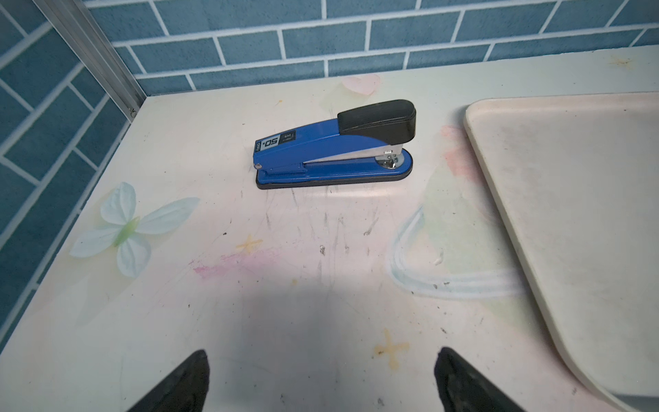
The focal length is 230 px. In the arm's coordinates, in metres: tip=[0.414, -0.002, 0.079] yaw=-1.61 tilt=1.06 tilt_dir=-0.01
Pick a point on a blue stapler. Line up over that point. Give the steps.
Blue stapler: pixel (335, 149)
Spot straight below the gripper: (325, 370)
Offset right in the image ≈ 0.013 m
Offset up in the image ≈ 0.151 m
Image right, in the arm's axes = (cos(yaw), sin(yaw)) = (cos(-1.61), sin(-1.61)) = (-0.039, -0.999)
Image up, in the arm's axes = (-sin(yaw), cos(yaw)) = (0.999, -0.039)
Move = offset right * image right + offset up * image up = 0.013 * (-0.039, -0.999) + 0.151 * (0.999, -0.039) = (0.150, -0.019) m
New position = tip + move = (0.414, -0.002) + (0.150, -0.019) = (0.564, -0.021) m
Distance to move = sqrt(0.150^2 + (-0.019)^2) = 0.151 m
Already lined up (within 0.02 m)? 0.151 >= 0.02, so no
